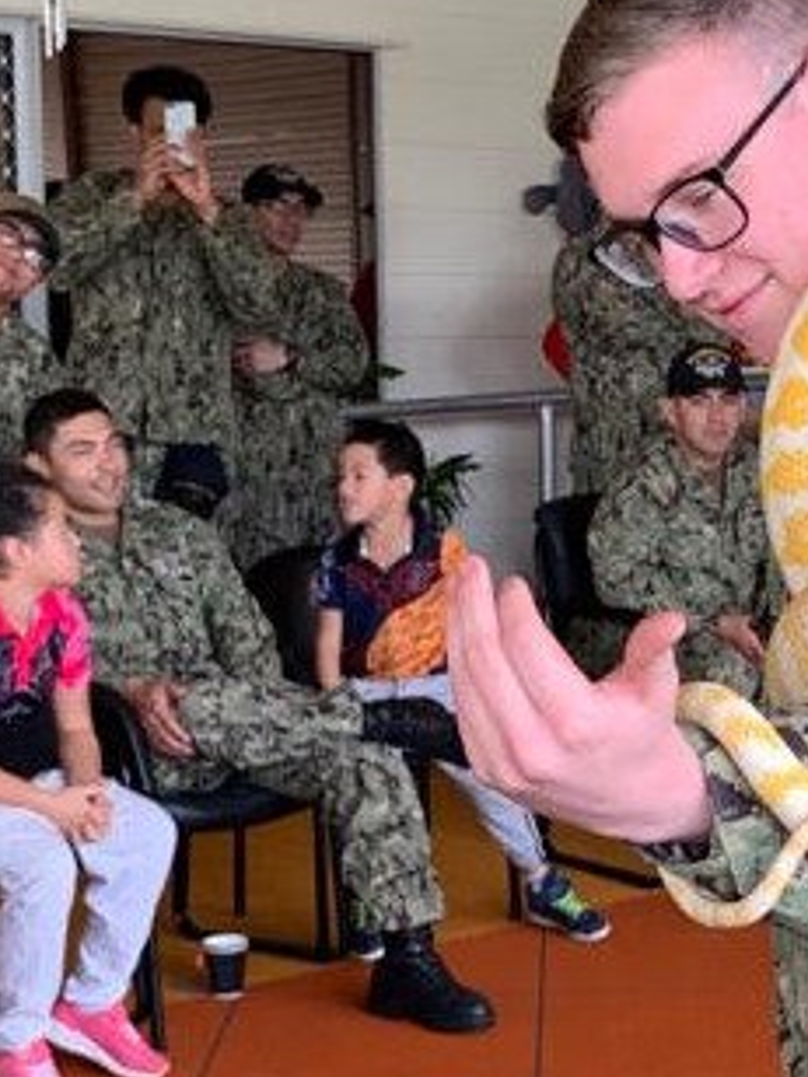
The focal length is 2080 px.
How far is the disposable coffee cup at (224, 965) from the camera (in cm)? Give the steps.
Edge pixels: (224, 931), (225, 998)
True size ≈ 14.6 cm
Size in pixels = sqrt((225 - 224)^2 + (998 - 931)^2) = 67 px
Distance = focal length * true size / size in pixels = 2080 * 14.6 / 67 = 453.3 cm
